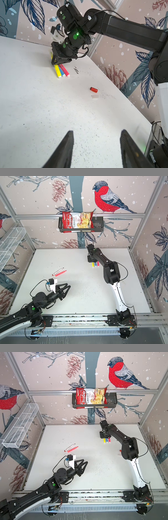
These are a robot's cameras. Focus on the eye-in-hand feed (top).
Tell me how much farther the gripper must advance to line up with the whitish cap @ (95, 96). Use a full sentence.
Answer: Ignoring sideways offset, the whitish cap @ (95, 96) is ahead of the fingertips along the tool axis by 0.34 m.
